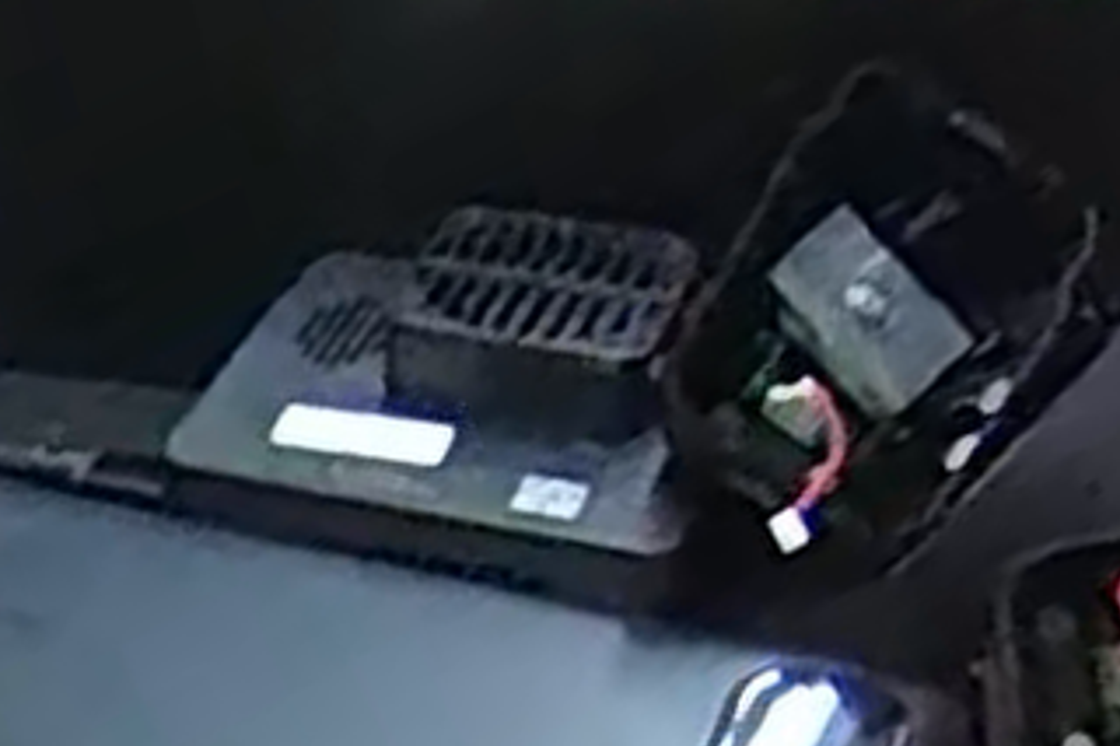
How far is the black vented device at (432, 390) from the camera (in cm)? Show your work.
Opposite edges: (164, 450), (672, 453)
Physical size ≈ 7.7 cm
Size in pixels = √((672 − 164)² + (453 − 450)²) = 508 px
Focal length ≈ 2540 px
Depth = focal length × physical size ÷ size in pixels = 2540 × 7.7 ÷ 508 = 38.5 cm
